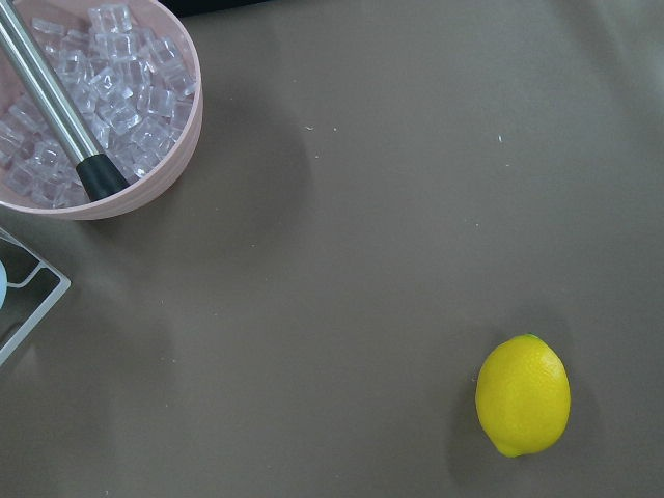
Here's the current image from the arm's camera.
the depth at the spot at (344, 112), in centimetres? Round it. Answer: around 47 cm
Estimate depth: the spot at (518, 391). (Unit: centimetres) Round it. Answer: around 35 cm
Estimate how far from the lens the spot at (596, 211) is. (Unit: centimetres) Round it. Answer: around 44 cm
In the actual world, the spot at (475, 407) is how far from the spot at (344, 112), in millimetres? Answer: around 291 mm
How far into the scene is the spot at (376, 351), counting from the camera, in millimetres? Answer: around 408 mm
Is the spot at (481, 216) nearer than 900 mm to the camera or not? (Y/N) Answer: Y
